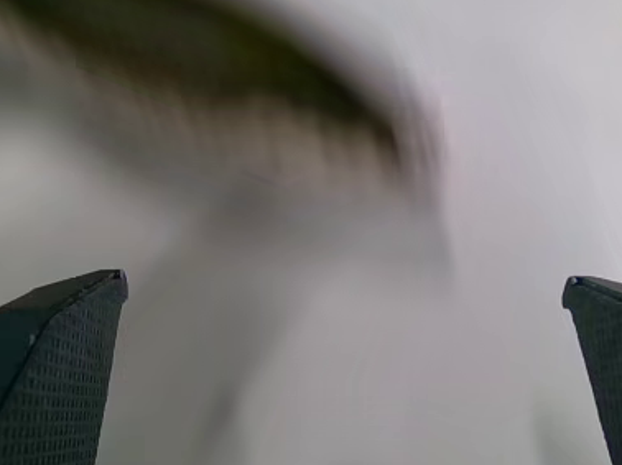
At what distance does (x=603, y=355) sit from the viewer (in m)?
0.095

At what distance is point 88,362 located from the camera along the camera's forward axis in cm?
8.5

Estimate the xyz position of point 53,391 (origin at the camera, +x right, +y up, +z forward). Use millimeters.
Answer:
(-29, -18, 72)

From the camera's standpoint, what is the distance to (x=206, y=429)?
143 mm

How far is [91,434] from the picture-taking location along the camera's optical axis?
0.086m

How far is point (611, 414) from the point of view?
9.2 centimetres

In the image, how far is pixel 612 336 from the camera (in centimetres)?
9.2

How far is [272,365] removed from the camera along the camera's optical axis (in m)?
0.158

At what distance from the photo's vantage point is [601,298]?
9.6 cm

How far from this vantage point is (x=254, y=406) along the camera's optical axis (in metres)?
0.150
